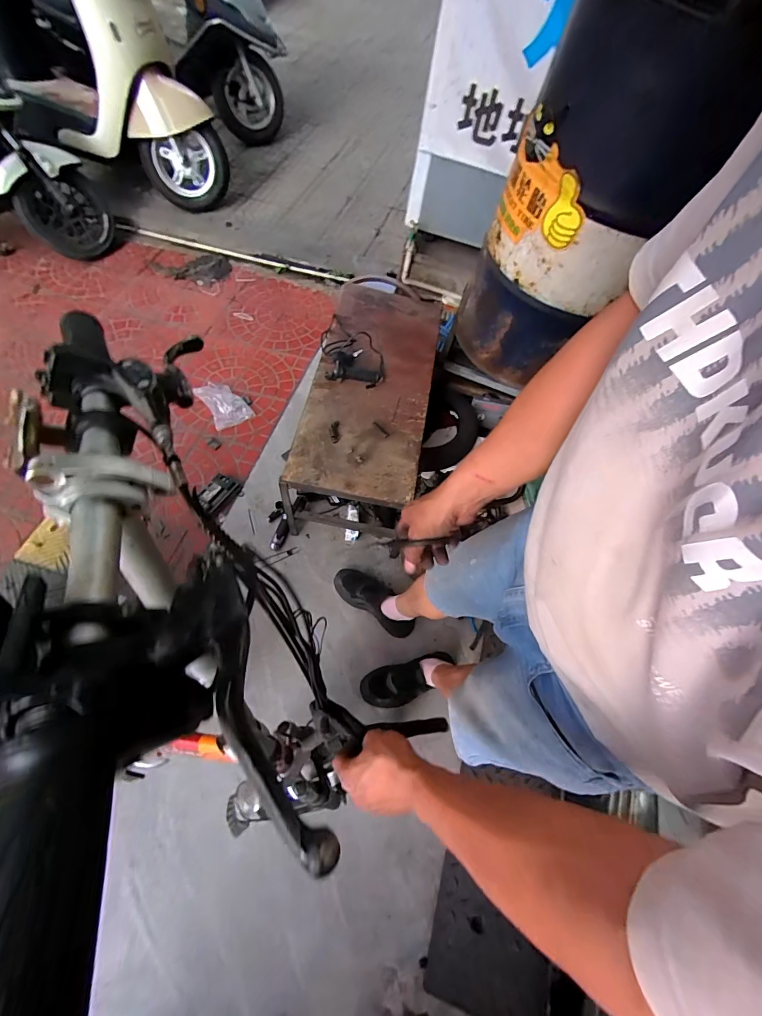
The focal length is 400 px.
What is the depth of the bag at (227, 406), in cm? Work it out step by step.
Endpoints: (209, 382), (237, 426)
Real size ≈ 19.9 cm
Size in pixels = √((237 - 209)² + (426 - 382)²) = 52 px
Depth = focal length × real size / size in pixels = 400 × 19.9 / 52 = 153.1 cm
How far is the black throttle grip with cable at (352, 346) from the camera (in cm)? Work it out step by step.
Endpoints: (335, 314), (335, 381)
Real size ≈ 20.2 cm
Size in pixels = 381 - 314 = 67 px
Depth = focal length × real size / size in pixels = 400 × 20.2 / 67 = 120.6 cm
